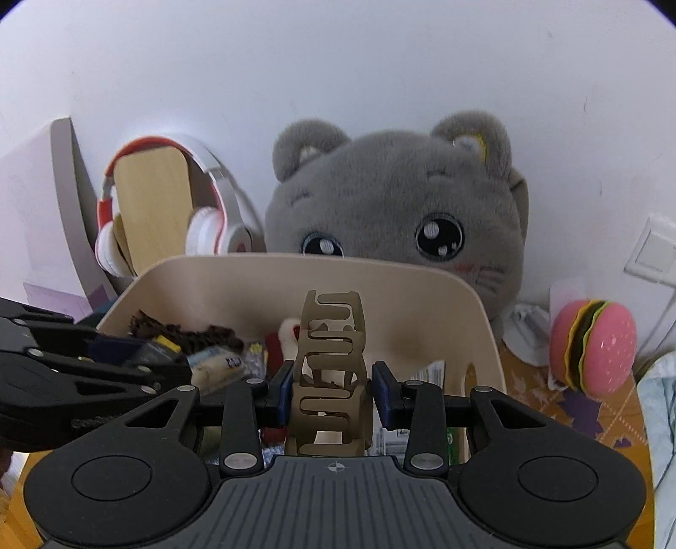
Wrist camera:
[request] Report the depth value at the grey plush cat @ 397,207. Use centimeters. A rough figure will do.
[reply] ~25 cm
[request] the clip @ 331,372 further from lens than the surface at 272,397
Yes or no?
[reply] Yes
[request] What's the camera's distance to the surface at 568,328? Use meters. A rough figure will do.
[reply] ~0.23 m
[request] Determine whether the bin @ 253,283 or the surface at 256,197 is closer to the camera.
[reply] The bin @ 253,283
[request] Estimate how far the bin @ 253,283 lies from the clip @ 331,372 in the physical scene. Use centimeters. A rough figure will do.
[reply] ~18 cm
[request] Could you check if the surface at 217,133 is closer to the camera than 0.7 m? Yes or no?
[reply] Yes
